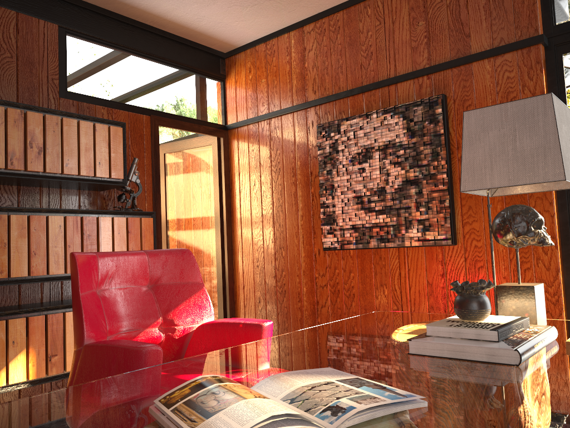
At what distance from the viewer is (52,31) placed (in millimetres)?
3019

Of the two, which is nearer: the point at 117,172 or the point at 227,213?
the point at 117,172

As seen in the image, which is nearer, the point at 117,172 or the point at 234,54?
the point at 117,172

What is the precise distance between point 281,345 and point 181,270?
81 centimetres

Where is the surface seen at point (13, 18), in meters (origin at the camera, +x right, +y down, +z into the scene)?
(-1.57, -1.13, 2.85)

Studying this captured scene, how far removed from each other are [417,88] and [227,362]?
226 centimetres

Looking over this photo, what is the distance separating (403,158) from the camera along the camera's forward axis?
297cm

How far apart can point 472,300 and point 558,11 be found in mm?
1997

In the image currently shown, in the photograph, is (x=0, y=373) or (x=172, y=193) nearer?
(x=0, y=373)

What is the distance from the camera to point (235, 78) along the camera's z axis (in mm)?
4045

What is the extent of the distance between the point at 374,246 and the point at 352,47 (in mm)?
1341

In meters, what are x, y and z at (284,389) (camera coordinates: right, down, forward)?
(0.00, 0.35, 0.98)

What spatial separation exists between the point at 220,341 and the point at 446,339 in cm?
99

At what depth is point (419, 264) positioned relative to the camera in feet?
9.71

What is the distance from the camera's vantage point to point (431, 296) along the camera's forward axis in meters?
2.91

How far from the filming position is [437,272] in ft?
9.47

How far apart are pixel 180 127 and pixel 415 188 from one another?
1813 mm

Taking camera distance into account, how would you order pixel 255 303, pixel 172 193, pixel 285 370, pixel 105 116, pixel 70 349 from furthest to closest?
pixel 172 193, pixel 255 303, pixel 105 116, pixel 70 349, pixel 285 370

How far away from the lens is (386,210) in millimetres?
3039

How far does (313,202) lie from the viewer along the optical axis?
3.49 meters

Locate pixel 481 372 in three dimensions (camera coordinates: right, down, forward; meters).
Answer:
(0.44, 0.35, 1.10)

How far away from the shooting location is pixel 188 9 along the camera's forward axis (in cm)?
335

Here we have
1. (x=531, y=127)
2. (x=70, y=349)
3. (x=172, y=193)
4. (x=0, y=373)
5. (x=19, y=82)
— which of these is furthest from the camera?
(x=172, y=193)
